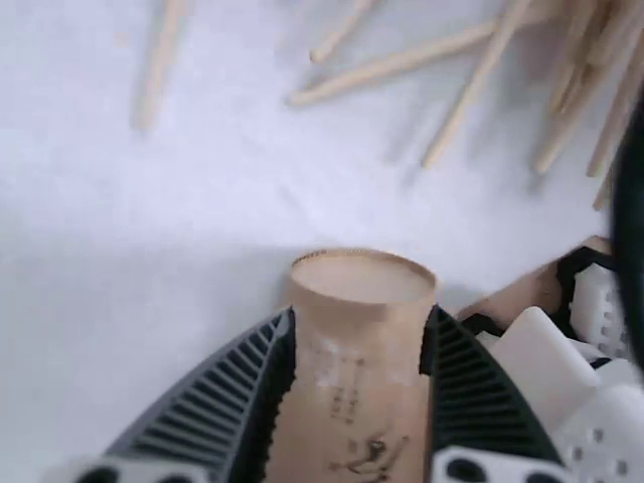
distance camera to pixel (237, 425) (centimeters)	8.8
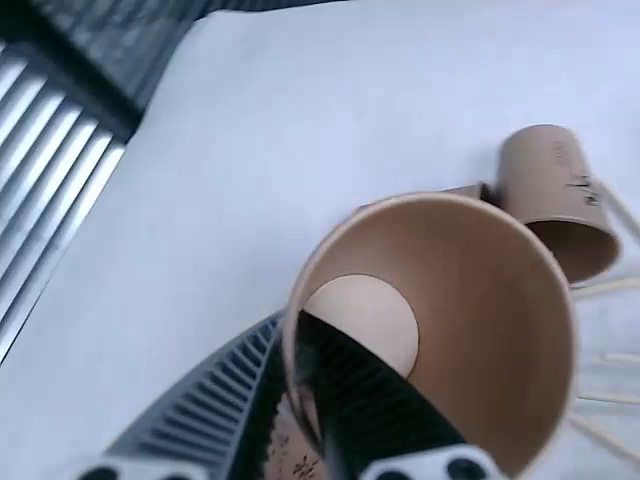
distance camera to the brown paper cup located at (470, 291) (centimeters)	16.5
